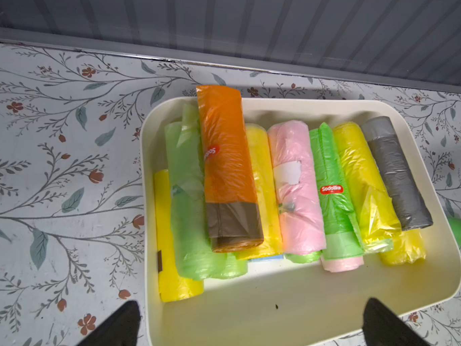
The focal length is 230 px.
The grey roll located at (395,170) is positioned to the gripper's right.
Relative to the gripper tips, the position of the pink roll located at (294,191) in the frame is higher.
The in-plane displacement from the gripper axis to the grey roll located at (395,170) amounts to 18.5cm right and 2.8cm down.
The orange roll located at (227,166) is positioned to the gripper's left.
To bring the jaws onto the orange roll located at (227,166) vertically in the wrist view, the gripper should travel 1.2cm up.
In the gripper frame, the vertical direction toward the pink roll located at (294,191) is down.
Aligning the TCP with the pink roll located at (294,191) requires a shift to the right.
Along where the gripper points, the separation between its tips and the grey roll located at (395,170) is 20.0cm.
